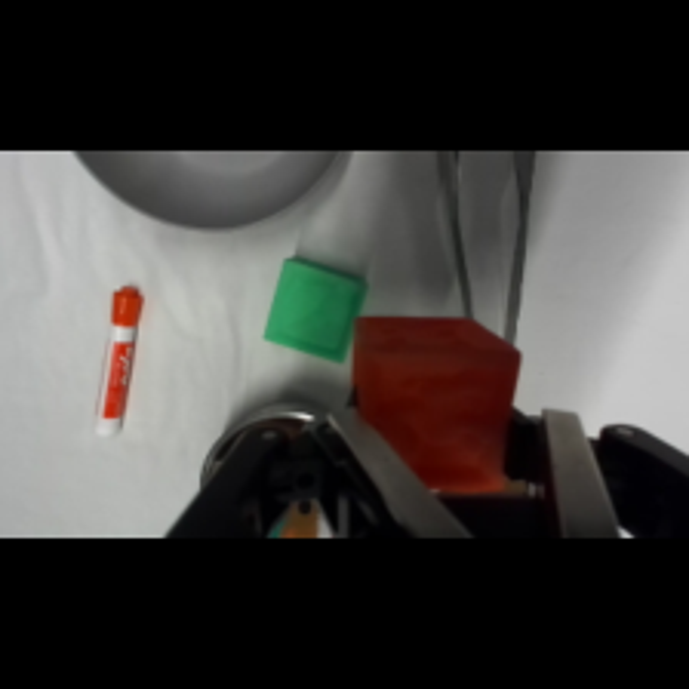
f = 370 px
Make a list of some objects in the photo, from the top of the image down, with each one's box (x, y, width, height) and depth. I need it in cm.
1. gray bowl: [77, 151, 261, 80]; 26.1 cm
2. green block: [265, 258, 101, 105]; 24.3 cm
3. red marker: [95, 286, 50, 151]; 28.4 cm

